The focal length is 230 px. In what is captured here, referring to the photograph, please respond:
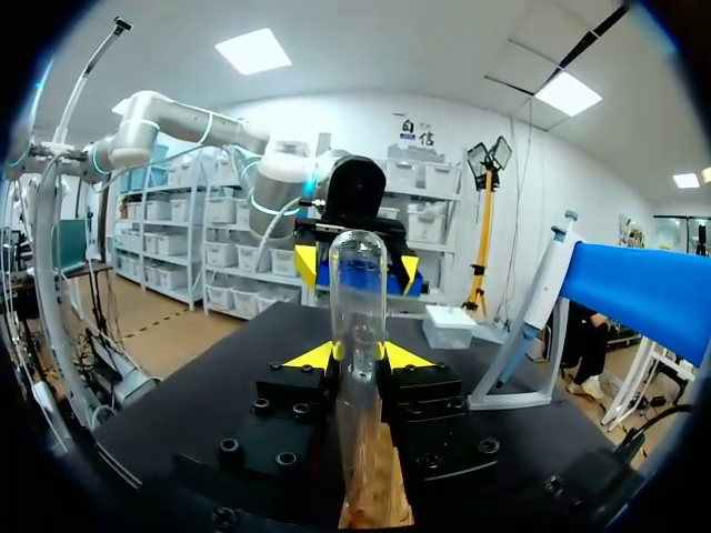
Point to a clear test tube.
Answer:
(358,322)

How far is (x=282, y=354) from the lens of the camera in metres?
0.407

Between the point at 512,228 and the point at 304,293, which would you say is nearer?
the point at 304,293

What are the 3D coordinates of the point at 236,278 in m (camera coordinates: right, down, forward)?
(-1.347, 0.199, 2.292)

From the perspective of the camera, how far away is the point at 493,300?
2209 millimetres

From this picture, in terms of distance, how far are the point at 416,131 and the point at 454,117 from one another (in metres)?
0.516

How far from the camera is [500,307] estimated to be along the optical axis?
221.1cm

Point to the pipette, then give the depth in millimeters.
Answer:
(543,301), 200 millimeters

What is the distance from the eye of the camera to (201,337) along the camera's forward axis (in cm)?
160.9

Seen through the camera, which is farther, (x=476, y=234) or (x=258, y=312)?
(x=476, y=234)

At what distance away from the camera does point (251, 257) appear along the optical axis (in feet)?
6.366

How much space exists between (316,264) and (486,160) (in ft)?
5.709

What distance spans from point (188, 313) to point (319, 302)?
1.470m

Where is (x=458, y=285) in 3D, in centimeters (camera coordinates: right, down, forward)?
(100.8, 26.9, 226.1)

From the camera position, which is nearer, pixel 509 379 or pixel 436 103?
pixel 509 379

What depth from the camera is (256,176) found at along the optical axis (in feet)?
1.269

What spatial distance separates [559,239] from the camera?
0.195 m

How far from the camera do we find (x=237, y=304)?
1979 mm

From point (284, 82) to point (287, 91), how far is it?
0.631ft
